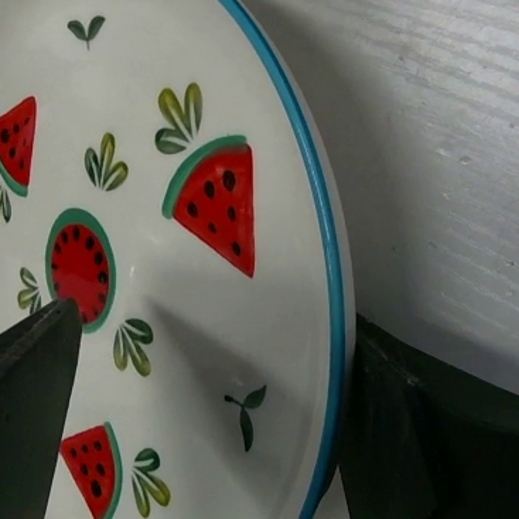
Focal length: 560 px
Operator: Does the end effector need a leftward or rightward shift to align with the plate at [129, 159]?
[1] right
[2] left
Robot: [2]
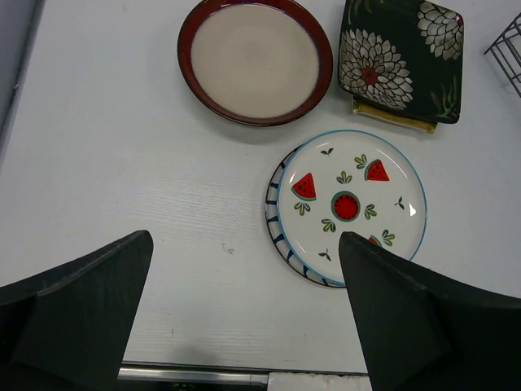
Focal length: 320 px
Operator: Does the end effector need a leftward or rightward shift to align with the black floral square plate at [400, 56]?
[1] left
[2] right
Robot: [2]
